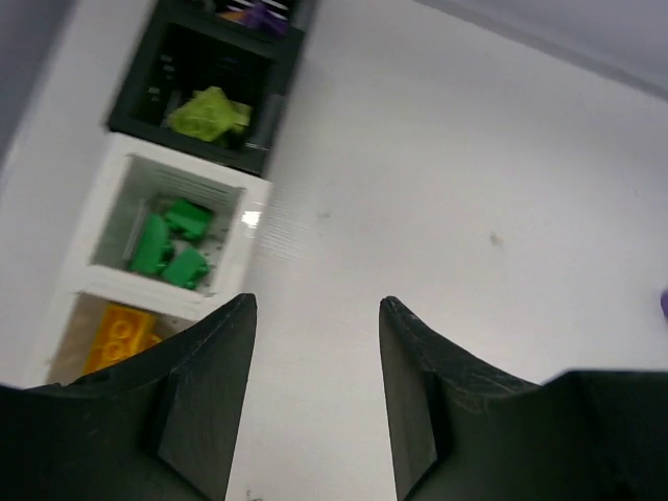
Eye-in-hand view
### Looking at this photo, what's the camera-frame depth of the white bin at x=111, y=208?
Roughly 10.0 in.

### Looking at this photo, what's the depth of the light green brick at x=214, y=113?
Roughly 13.0 in.

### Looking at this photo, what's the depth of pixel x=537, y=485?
Roughly 1.7 in.

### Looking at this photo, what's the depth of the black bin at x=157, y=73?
Roughly 11.2 in.

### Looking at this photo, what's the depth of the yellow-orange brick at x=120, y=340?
Roughly 12.0 in.

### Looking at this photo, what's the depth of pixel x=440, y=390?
Roughly 2.7 in.

